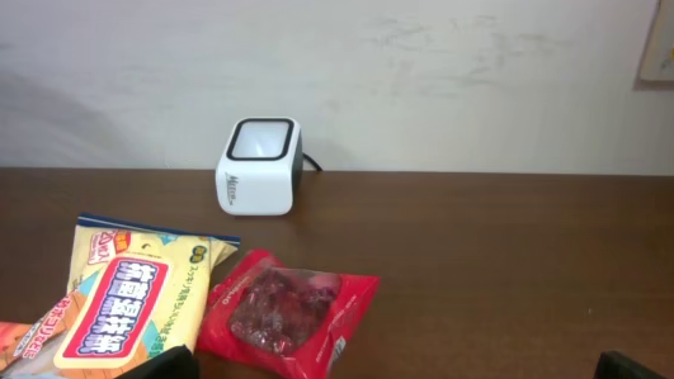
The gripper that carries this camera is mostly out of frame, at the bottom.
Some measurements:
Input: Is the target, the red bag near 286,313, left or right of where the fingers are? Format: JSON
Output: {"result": "left"}
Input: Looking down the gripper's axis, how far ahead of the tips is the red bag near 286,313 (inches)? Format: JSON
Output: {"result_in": 6.6}
